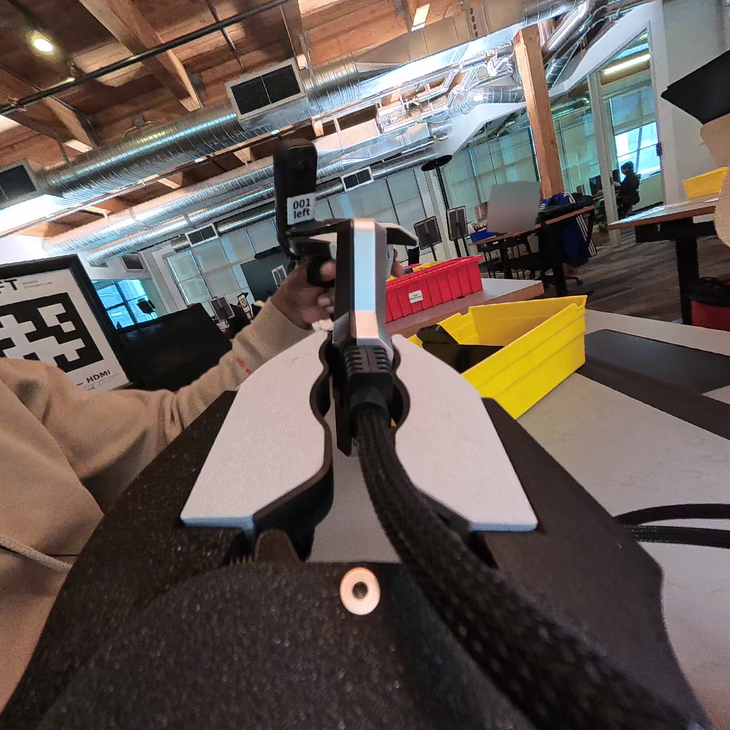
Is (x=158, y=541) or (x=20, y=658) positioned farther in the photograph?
(x=20, y=658)

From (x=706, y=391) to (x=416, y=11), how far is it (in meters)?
4.516

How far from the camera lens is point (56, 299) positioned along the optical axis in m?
0.660

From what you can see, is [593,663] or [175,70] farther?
[175,70]

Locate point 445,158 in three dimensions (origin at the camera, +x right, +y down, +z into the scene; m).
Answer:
(1.039, -2.652, 4.228)

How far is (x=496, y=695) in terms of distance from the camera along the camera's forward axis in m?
0.042

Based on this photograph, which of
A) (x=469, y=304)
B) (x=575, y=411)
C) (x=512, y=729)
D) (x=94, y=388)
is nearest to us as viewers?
(x=512, y=729)

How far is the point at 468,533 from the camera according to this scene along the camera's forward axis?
63mm

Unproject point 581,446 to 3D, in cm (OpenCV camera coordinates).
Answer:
(22.3, 8.3, 34.6)

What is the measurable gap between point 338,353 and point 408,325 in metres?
0.784

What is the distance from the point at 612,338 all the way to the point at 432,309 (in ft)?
1.587

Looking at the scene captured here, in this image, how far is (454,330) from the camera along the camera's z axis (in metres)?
0.624

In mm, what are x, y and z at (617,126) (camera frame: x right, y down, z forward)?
(3611, -3426, 4722)

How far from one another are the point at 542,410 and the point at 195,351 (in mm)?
1156

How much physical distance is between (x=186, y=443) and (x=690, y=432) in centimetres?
42.4

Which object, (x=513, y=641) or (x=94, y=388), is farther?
(x=94, y=388)

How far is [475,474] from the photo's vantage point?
0.239ft

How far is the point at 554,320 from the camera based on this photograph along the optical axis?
17.08 inches

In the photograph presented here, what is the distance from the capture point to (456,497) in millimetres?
68

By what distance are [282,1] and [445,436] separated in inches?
136.48

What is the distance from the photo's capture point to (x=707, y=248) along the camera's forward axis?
11.290 feet

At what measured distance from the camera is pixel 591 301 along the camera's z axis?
3.055m

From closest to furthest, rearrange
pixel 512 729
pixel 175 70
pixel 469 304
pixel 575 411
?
1. pixel 512 729
2. pixel 575 411
3. pixel 469 304
4. pixel 175 70
